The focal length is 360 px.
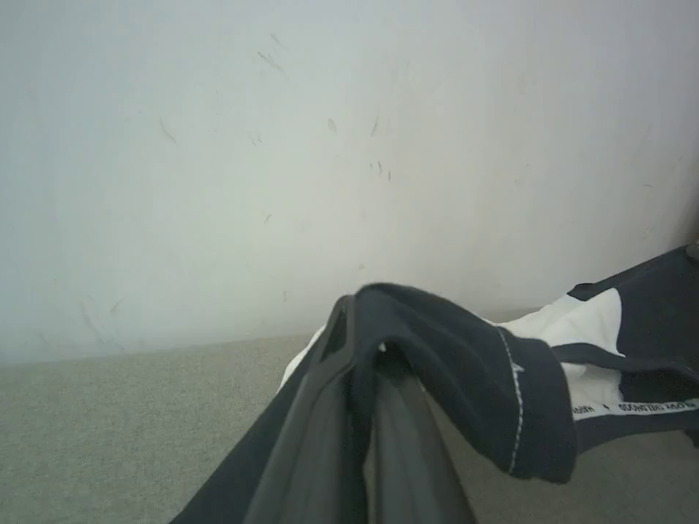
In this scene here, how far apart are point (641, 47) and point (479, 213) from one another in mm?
428

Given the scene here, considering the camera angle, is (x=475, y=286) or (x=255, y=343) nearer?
(x=255, y=343)

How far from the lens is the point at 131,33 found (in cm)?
38.1

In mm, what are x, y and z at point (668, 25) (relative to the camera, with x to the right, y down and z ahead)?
(588, -439, 594)

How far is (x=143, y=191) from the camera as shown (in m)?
0.451

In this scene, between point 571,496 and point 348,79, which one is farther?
point 348,79

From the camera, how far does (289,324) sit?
60.0cm

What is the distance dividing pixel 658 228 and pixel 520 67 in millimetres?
623

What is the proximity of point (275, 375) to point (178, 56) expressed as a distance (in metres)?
0.366

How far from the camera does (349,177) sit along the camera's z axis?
0.529m

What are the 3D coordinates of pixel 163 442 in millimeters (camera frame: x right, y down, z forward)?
(-145, 141, 291)

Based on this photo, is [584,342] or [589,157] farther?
[589,157]

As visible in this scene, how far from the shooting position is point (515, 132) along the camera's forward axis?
0.588m

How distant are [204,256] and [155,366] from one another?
0.170 metres

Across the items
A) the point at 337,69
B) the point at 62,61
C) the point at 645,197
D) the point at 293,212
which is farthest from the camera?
the point at 645,197

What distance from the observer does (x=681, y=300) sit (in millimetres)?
212

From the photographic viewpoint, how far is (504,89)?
1.802 ft

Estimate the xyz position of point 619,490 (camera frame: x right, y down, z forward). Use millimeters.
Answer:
(227, 193, 286)

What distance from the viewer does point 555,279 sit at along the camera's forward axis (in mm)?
782

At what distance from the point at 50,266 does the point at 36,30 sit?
0.852ft

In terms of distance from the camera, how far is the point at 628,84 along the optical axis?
62.3 cm

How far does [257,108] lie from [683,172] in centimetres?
96.2

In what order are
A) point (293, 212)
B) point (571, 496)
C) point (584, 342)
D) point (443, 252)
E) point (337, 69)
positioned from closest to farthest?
1. point (584, 342)
2. point (571, 496)
3. point (337, 69)
4. point (293, 212)
5. point (443, 252)
